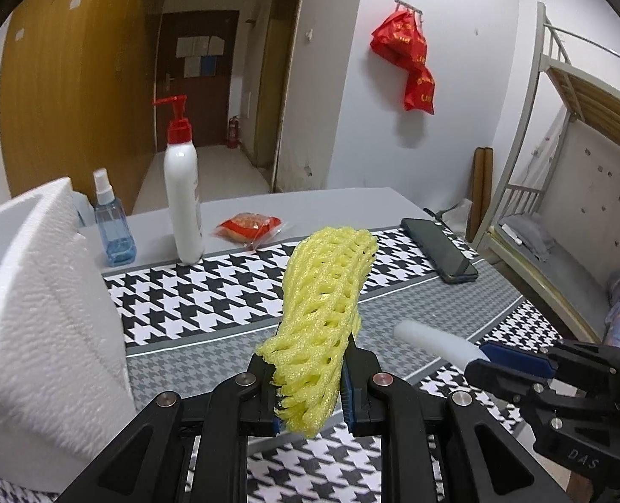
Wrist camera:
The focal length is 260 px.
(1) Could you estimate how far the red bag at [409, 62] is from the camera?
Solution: 1.007 metres
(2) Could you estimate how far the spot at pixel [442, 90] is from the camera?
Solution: 1.281 metres
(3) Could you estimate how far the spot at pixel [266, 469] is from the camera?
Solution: 0.139 metres
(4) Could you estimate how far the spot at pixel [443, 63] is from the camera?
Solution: 1.154 metres
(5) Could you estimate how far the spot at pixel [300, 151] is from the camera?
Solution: 1.666 metres
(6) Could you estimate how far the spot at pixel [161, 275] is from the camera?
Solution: 0.283 metres
